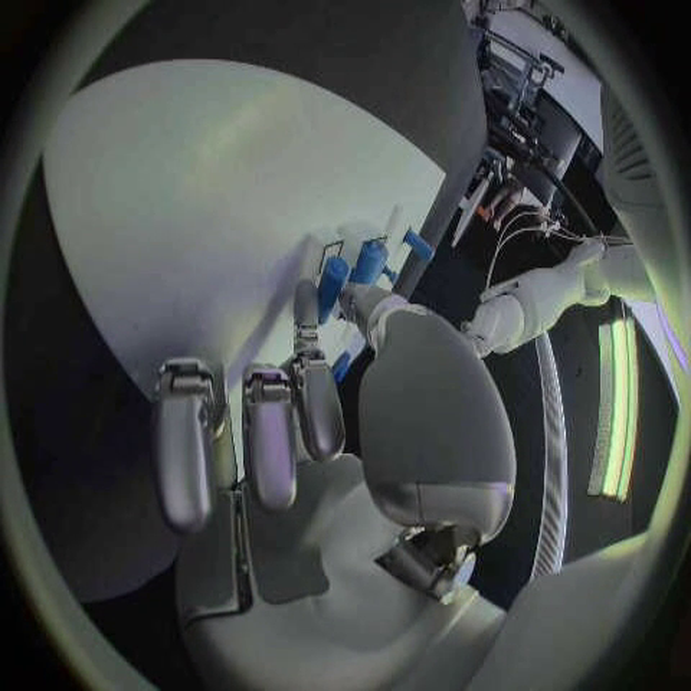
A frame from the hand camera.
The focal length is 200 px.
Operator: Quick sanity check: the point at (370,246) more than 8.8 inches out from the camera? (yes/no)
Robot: no
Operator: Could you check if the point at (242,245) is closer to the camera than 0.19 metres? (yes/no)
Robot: yes
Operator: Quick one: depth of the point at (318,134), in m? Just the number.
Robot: 0.072
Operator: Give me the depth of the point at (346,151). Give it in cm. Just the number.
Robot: 9.1
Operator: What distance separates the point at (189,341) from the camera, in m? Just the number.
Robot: 0.080
